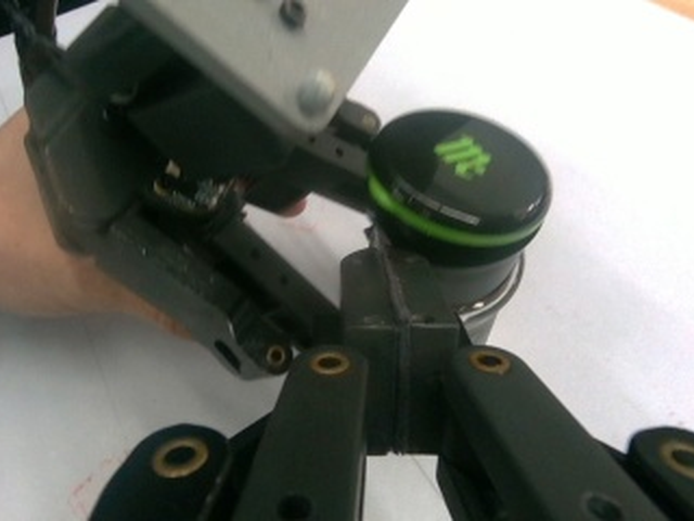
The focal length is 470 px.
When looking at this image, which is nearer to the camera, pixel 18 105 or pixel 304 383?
pixel 304 383

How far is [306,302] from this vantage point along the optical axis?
0.101 metres

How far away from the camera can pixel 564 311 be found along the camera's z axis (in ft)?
0.658

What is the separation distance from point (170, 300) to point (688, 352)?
196 mm

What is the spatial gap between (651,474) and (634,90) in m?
0.265

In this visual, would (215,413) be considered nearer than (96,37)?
No

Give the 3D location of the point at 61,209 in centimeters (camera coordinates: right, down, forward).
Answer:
(-5.1, -0.9, 8.3)

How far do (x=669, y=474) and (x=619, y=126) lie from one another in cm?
23.7

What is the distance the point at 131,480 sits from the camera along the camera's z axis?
0.202 feet

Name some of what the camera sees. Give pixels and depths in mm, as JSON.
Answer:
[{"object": "glossy black lid", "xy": [454, 185], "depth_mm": 95}]

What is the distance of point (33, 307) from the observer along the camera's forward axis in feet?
0.483

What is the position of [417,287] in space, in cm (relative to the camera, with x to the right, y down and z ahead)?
(1.5, 0.6, 10.0)

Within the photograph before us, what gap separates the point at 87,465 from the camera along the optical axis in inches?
7.21

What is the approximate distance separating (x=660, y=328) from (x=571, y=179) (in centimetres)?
8.3

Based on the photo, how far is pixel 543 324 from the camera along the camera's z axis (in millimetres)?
198

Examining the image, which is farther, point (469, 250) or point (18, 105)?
point (18, 105)

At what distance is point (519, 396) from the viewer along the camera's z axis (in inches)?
2.99

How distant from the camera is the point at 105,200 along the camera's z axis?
0.266 feet
